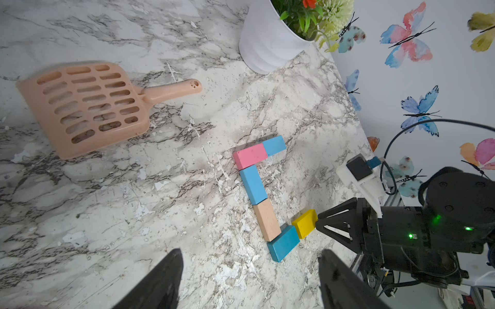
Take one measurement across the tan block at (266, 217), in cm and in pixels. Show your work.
Real size: about 6.0 cm
Edges: (261, 202), (274, 238)
Size in the image = sqrt((274 - 261)^2 + (238 - 202)^2) = 38 px
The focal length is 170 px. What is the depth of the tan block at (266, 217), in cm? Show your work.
Depth = focal length * real size / size in the image = 170 * 6.0 / 38 = 26.8 cm
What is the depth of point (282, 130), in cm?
38.3
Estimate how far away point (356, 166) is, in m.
0.267
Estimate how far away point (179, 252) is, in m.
0.091
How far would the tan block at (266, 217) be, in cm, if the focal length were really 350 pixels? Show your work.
Depth = focal length * real size / size in the image = 350 * 6.0 / 38 = 55.3 cm
